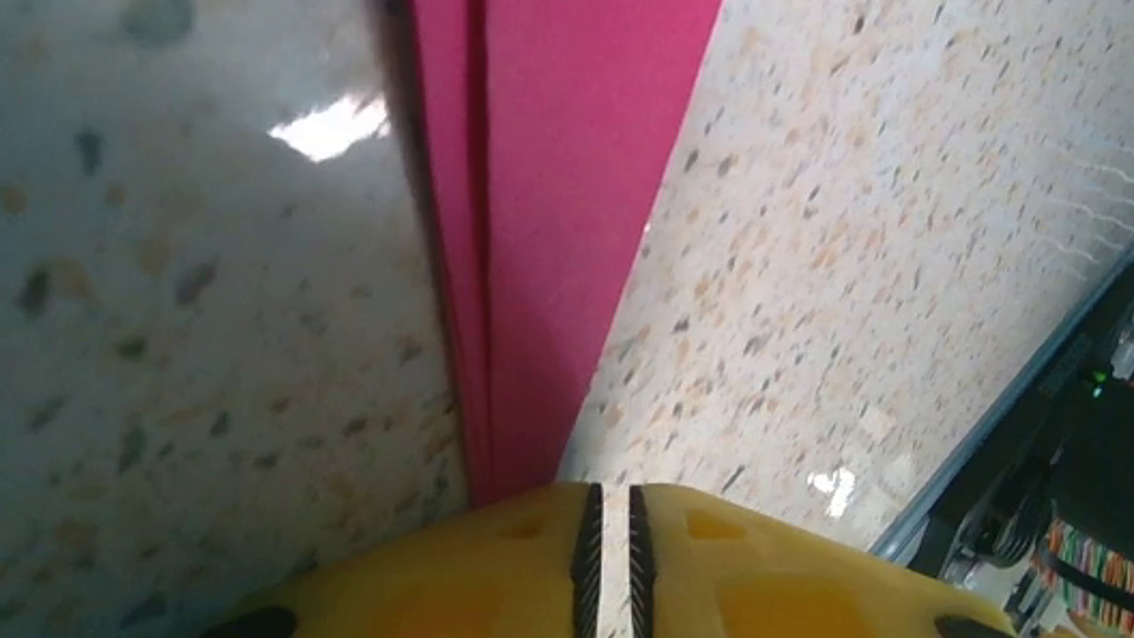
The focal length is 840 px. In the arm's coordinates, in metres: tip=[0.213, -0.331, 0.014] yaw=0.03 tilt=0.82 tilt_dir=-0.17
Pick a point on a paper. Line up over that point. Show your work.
Paper: pixel (580, 5)
Spot straight below the gripper: (577, 494)
Error right in the image ≈ 0.001 m
Error up in the image ≈ 0.058 m
Image right, in the arm's axes = (cos(yaw), sin(yaw)) = (cos(0.03), sin(0.03)) = (1.000, 0.030)
Image up, in the arm's axes = (-sin(yaw), cos(yaw)) = (-0.030, 1.000)
Move = error right * image right + error up * image up = 0.001 * (1.000, 0.030) + 0.058 * (-0.030, 1.000) = (-0.001, 0.058) m
Goal = tip + move = (0.213, -0.331) + (-0.001, 0.058) = (0.212, -0.273) m
Distance to move = sqrt((-0.001)^2 + 0.058^2) = 0.058 m
Lined up before moving (within 0.02 m)? 0.058 >= 0.02, so no
